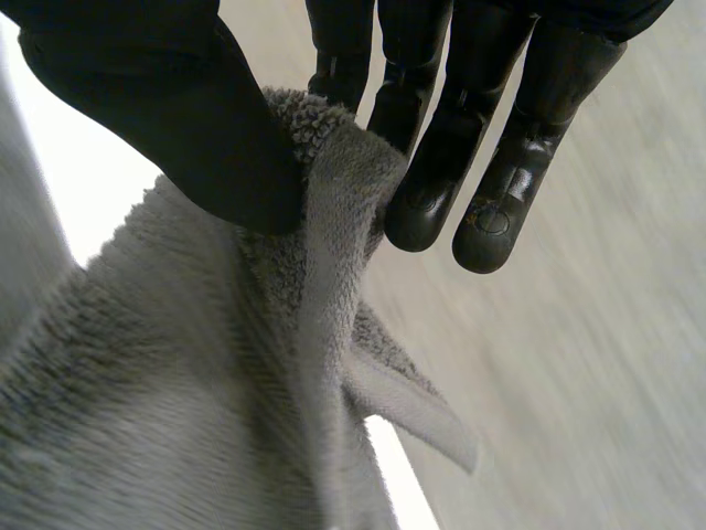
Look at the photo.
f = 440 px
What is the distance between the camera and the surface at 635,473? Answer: 49.7 cm
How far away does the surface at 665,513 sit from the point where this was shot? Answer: 48.5 cm
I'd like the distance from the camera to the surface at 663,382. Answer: 49.3 cm
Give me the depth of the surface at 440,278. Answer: 59.3 cm
